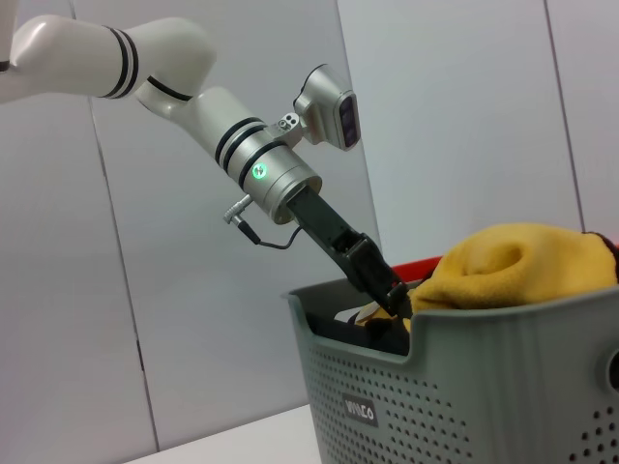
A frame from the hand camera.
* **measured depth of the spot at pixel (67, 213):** 29.1 inches
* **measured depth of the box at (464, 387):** 14.3 inches
